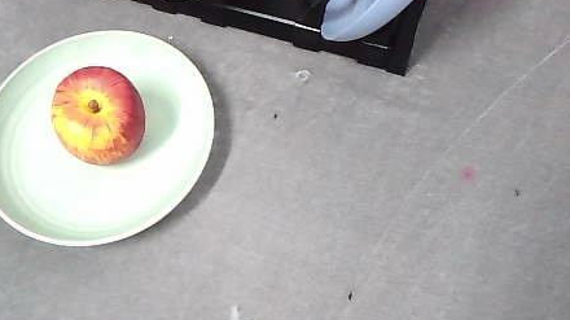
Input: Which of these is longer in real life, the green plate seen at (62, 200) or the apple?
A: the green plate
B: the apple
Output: A
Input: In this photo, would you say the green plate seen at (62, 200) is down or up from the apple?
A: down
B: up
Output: A
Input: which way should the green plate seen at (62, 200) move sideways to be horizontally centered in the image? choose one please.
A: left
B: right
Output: B
